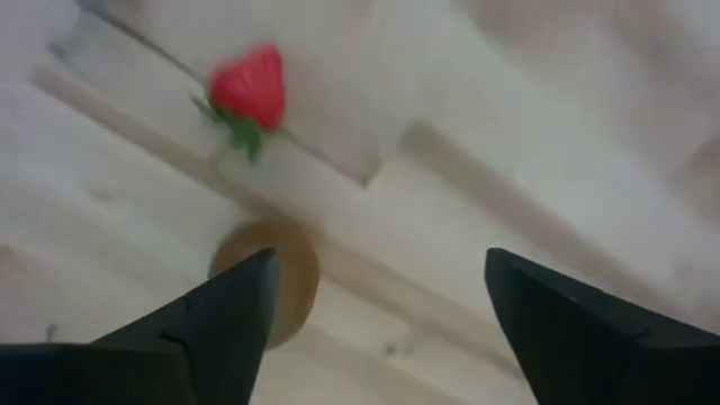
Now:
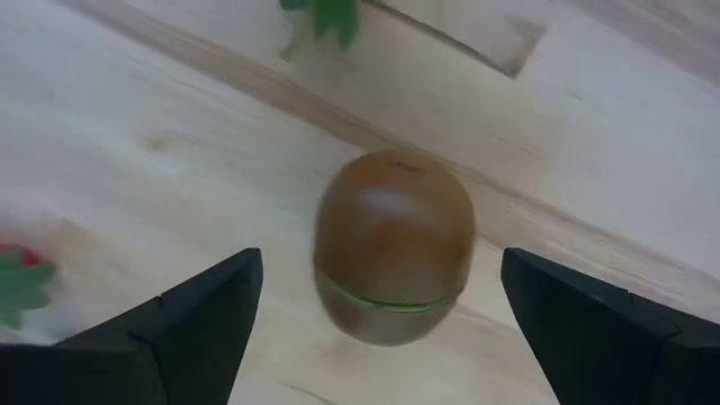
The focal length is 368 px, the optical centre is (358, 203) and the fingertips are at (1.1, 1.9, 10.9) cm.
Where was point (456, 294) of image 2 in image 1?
[305, 316]
